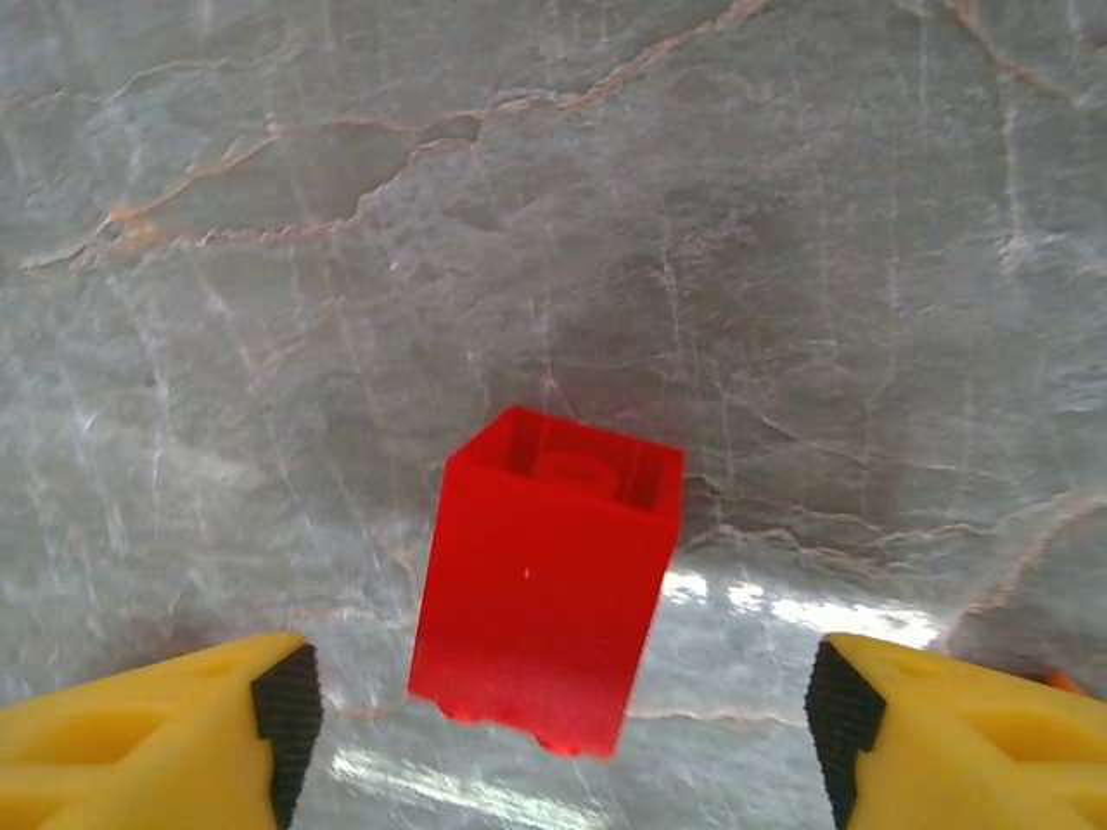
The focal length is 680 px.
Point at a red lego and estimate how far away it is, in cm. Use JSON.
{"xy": [559, 510], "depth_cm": 8.7}
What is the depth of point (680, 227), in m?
0.107
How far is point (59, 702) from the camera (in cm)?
6.9
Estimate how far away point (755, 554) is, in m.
0.116
